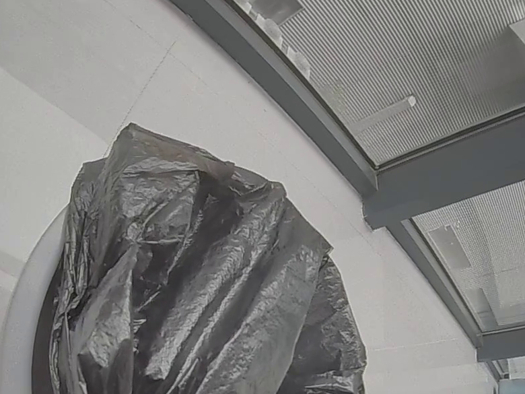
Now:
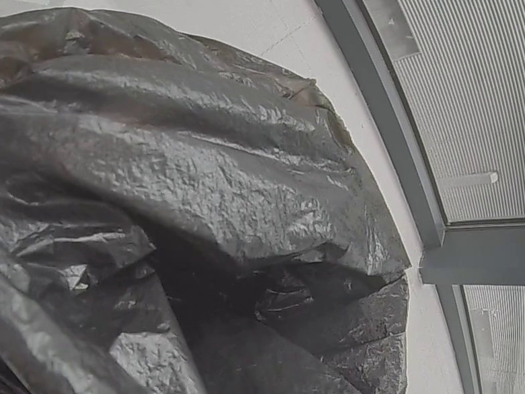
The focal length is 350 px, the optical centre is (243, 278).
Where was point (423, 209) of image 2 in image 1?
[347, 163]
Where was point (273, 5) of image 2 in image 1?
[144, 31]
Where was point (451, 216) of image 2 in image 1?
[377, 159]
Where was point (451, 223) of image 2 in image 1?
[380, 166]
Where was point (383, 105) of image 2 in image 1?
[279, 82]
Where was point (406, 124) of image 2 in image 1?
[306, 91]
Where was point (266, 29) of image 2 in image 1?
[144, 56]
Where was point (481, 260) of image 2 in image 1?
[421, 189]
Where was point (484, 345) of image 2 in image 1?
[455, 261]
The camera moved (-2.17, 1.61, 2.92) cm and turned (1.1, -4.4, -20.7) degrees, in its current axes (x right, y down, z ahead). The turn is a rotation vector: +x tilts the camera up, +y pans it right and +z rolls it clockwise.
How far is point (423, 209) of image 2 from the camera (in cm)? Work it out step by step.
Match in image 1: (347, 163)
Lens distortion: too large to triangulate
Depth by eye ~ 78.6 cm
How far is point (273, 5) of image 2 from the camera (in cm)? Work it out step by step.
Match in image 1: (144, 31)
Lens distortion: too large to triangulate
Depth by eye ~ 47.5 cm
